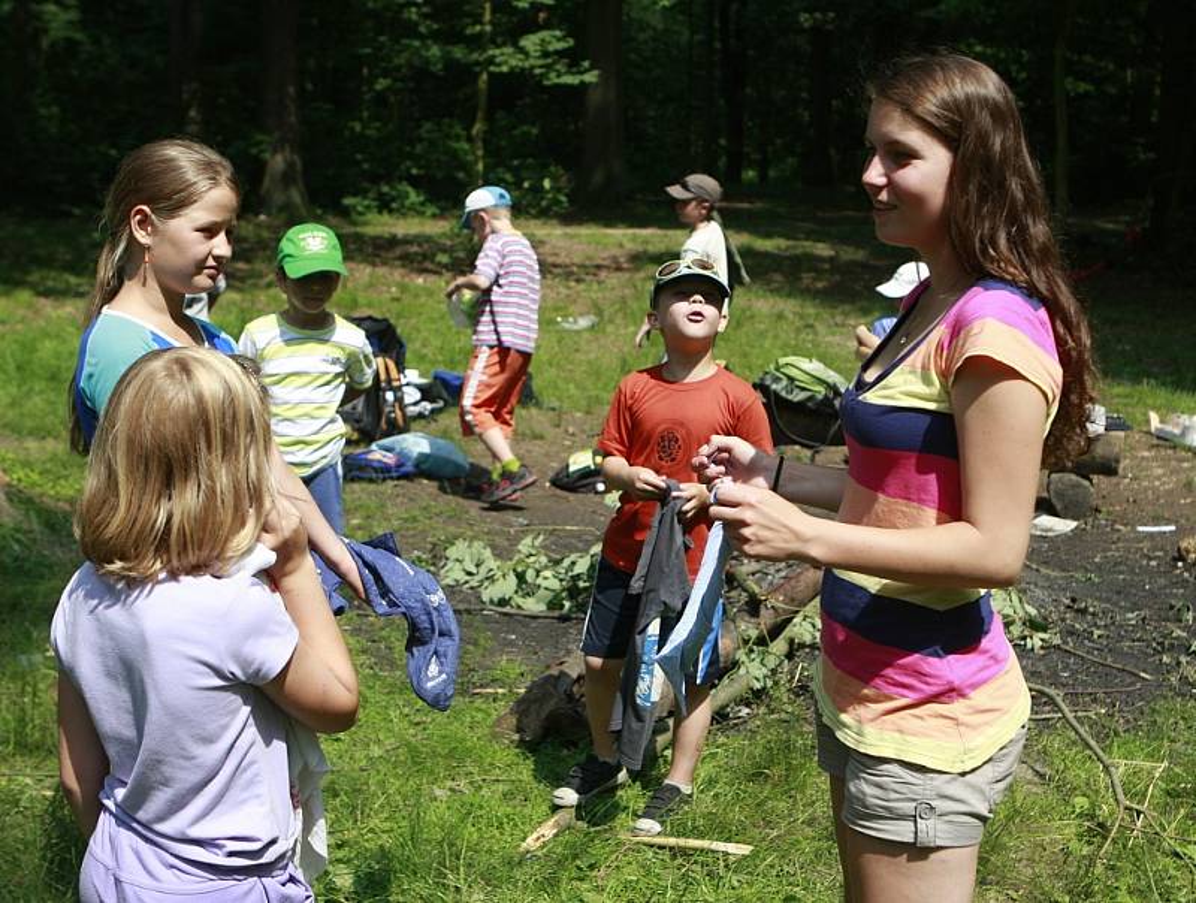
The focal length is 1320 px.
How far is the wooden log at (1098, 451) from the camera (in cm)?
860.2
